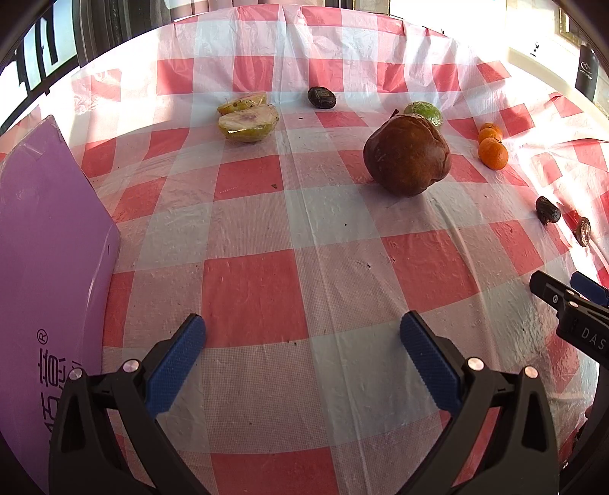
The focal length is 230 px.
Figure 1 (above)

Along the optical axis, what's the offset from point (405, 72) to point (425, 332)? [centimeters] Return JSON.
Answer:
{"value_cm": -18.9}
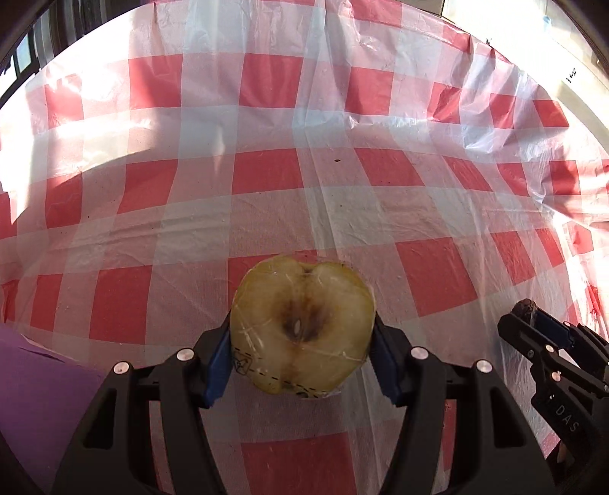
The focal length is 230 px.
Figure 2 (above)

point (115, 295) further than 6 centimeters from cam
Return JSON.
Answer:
{"value": true}
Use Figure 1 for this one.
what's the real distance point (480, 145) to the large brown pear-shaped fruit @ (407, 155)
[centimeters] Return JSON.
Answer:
{"value_cm": 19.2}
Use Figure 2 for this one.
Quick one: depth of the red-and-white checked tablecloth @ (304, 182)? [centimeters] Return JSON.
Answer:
{"value_cm": 18.0}
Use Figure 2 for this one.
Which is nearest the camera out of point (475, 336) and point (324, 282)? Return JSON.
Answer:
{"value": "point (324, 282)"}
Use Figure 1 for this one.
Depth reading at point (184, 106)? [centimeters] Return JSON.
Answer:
{"value_cm": 24.7}
